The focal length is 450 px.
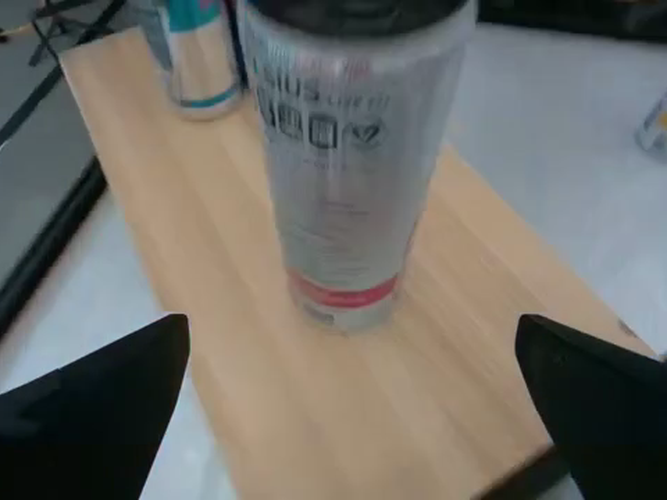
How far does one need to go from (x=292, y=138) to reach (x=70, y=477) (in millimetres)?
88

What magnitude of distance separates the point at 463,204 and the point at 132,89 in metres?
0.243

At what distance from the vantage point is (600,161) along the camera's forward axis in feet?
1.553

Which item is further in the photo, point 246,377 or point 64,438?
point 246,377

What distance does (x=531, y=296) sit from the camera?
0.233m

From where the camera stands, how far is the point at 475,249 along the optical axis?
24.8cm

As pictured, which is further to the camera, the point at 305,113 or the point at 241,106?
the point at 241,106

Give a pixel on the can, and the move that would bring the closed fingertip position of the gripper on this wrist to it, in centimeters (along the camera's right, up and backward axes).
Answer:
[348,153], offset (0.0, 4.5, -0.6)

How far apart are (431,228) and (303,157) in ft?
0.487

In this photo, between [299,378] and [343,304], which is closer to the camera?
[343,304]

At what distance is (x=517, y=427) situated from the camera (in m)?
0.201

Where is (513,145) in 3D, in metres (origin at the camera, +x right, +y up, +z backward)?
(0.189, 0.111, -0.486)

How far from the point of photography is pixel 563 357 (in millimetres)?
90

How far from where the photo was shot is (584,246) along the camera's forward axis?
1.380 ft

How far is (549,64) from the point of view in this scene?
553 mm

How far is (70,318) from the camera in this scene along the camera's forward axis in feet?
1.254

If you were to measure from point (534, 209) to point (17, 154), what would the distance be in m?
1.839

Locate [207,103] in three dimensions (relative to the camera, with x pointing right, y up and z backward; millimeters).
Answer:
(-81, 94, -285)
